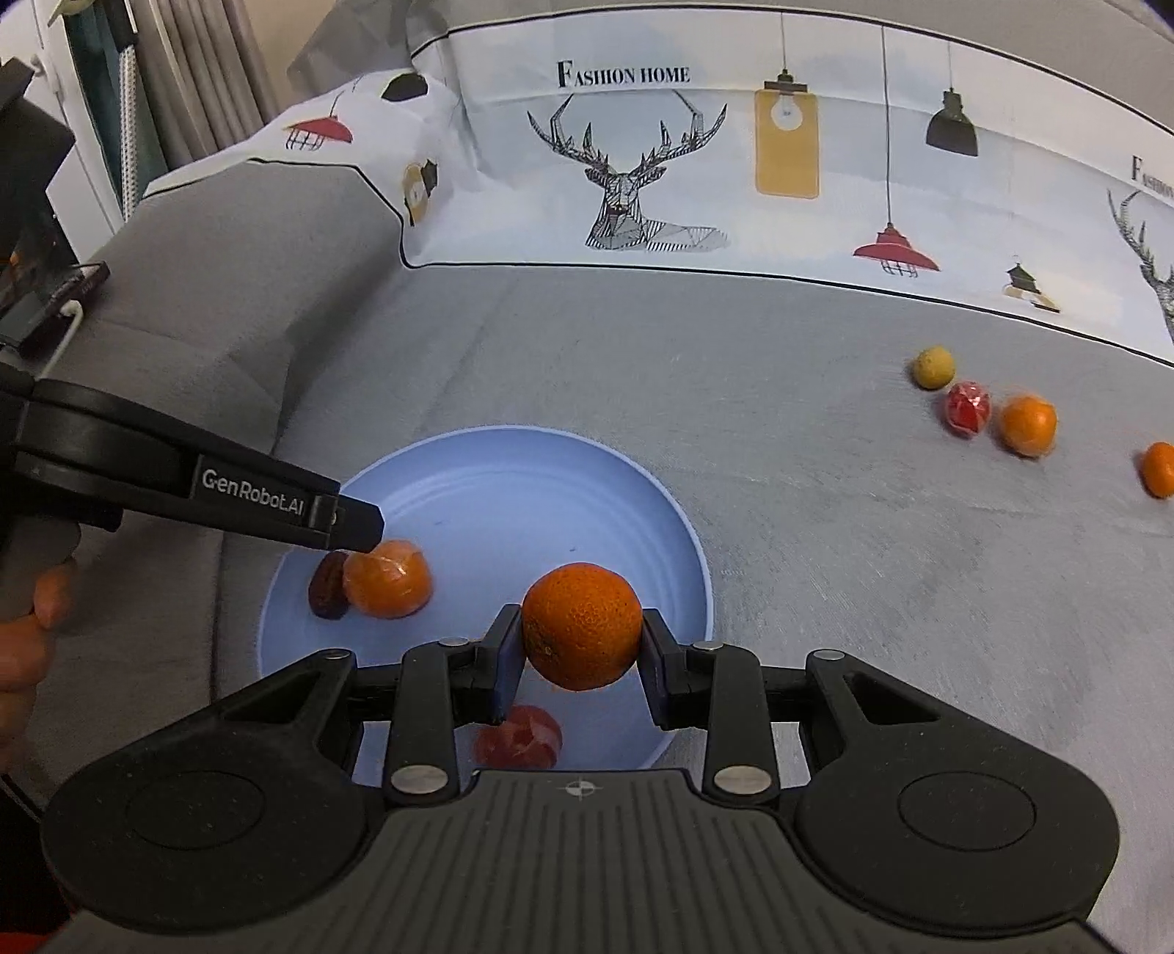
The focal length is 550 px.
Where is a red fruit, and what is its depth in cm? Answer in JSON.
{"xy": [527, 740], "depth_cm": 17.6}
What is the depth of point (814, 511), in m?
0.25
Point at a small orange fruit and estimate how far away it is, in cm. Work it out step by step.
Location: (580, 614)
Endpoints: (582, 563), (582, 690)
Size in the image = 690 − 563 = 127 px
Actual size ≈ 3.1 cm
Distance = focal length × actual size ÷ size in the image = 550 × 3.1 ÷ 127 = 13.4 cm
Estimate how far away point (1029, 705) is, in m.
0.17
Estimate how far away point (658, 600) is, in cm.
22.3
